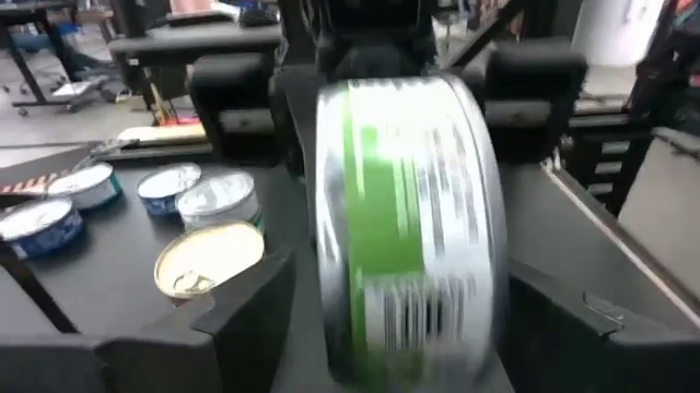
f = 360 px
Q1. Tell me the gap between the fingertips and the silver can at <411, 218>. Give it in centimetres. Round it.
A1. 4 centimetres.

